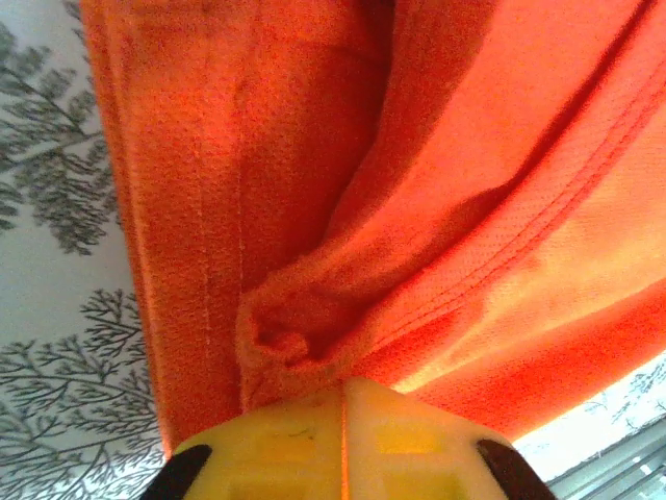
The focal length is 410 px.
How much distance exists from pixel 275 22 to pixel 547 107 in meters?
0.06

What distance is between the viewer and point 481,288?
0.10m

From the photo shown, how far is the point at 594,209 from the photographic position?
0.349ft

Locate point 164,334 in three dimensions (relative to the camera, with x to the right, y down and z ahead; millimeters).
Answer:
(-32, 16, 75)

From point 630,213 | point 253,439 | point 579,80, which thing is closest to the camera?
point 253,439

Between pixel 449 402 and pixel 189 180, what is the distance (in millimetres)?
98

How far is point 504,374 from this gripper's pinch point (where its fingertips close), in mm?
64

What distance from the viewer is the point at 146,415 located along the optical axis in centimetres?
8.4

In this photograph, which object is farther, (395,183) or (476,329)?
(476,329)

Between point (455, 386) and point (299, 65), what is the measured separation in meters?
0.10

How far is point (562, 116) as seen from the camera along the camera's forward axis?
92 mm

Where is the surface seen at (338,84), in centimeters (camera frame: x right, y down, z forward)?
(0.0, -3.0, 7.2)

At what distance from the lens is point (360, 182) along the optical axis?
0.08 m

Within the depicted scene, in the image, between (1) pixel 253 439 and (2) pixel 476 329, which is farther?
(2) pixel 476 329

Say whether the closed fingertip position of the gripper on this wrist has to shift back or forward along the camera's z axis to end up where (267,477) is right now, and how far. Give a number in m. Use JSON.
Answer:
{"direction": "back", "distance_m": 0.035}

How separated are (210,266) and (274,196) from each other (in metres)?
0.02

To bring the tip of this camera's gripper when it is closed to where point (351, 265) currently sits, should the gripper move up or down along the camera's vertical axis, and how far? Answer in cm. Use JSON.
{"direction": "up", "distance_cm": 3.1}

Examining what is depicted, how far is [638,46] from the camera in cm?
9.1

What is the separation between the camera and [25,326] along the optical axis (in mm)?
67

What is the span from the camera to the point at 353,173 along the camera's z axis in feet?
0.26

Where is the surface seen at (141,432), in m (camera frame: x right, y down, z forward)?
(-0.041, 0.038, 0.085)

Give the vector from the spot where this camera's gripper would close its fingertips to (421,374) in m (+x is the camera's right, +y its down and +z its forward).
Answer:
(0.020, -0.003, 0.008)

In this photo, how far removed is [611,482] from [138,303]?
324 mm

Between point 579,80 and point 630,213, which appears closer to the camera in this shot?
point 579,80

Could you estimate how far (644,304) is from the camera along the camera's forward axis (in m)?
0.16

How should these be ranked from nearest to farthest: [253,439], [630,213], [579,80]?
[253,439] < [579,80] < [630,213]

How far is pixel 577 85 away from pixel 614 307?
99 millimetres
